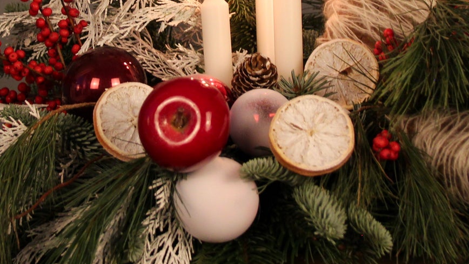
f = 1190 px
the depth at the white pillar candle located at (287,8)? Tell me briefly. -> The z-distance from the camera to the white pillar candle located at (287,8) is 95.2 cm.
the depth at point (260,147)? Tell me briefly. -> The z-distance from the camera to point (260,147) is 87.2 cm.
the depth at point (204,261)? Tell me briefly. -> The z-distance from the camera to point (204,261) is 82.8 cm.
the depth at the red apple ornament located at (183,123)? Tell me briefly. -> The z-distance from the camera to the red apple ornament located at (183,123) is 80.9 cm.
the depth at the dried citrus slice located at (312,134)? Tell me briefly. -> The z-distance from the camera to the dried citrus slice located at (312,134) is 82.4 cm.
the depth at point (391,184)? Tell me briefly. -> The z-distance from the camera to point (391,184) is 88.7 cm.
